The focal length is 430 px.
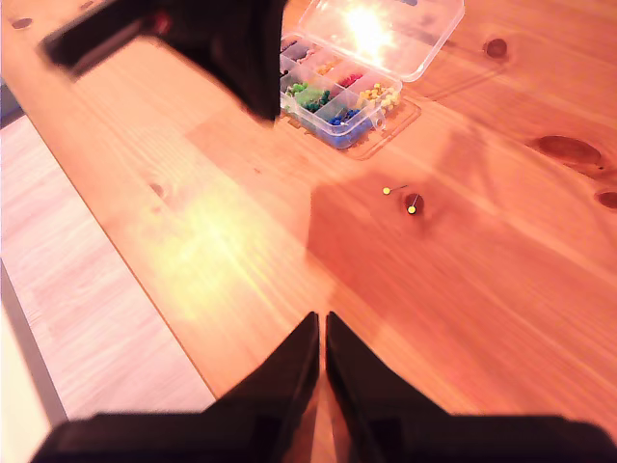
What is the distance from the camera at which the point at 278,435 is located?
0.07m

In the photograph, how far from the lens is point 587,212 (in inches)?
9.07

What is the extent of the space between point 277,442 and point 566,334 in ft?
0.58

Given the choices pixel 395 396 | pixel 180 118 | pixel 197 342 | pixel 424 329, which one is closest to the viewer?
pixel 395 396

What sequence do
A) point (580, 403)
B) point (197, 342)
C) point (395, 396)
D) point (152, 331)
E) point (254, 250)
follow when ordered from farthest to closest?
point (152, 331) > point (254, 250) > point (197, 342) > point (580, 403) > point (395, 396)

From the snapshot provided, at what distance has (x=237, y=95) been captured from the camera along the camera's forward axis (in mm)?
253

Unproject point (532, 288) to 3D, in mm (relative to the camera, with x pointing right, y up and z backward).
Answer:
(106, -27, -214)

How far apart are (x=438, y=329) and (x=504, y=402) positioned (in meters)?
0.04

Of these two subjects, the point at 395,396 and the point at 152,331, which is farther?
the point at 152,331

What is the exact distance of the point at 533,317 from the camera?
20.6 centimetres

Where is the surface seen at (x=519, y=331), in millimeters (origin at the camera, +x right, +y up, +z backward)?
(95, -45, -204)

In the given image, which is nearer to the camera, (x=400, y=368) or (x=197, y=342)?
(x=400, y=368)

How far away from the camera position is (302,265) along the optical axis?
249 millimetres

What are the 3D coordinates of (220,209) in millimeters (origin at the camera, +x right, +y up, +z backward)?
(-62, 16, -287)

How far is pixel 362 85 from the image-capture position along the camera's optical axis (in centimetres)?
31.2

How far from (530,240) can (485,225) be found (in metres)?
0.02

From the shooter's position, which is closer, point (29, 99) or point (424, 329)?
point (424, 329)

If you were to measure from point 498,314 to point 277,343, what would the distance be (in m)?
0.11

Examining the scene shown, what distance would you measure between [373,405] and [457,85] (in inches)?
10.99

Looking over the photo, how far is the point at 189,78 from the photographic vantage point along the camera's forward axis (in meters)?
0.38

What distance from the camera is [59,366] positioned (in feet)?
3.72

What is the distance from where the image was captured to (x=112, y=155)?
34.4cm

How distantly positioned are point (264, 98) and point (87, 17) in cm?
10.1
